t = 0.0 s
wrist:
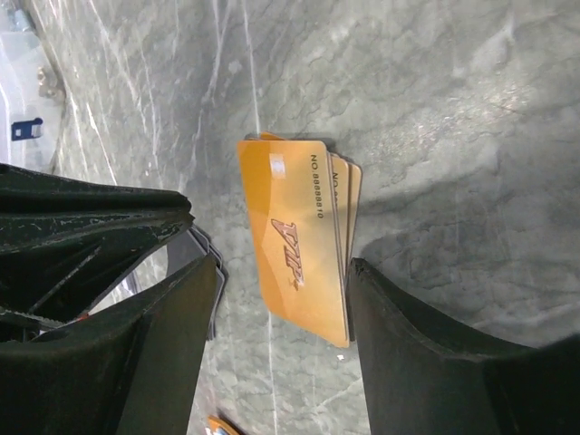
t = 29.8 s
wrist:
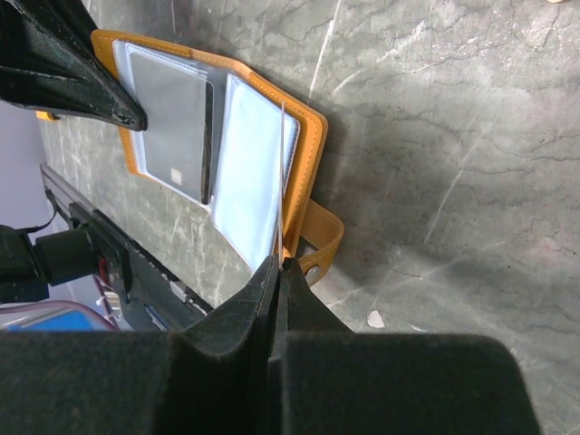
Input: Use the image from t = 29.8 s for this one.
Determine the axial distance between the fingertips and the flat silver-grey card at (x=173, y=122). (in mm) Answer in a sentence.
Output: The forward distance from the fingertips along the gripper's axis to the flat silver-grey card at (x=173, y=122) is 107 millimeters.
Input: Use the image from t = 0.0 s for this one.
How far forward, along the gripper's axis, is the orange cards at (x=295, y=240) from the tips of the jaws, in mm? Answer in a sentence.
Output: Along the tool axis, the orange cards at (x=295, y=240) sit beyond the tool tip by 19 millimeters.
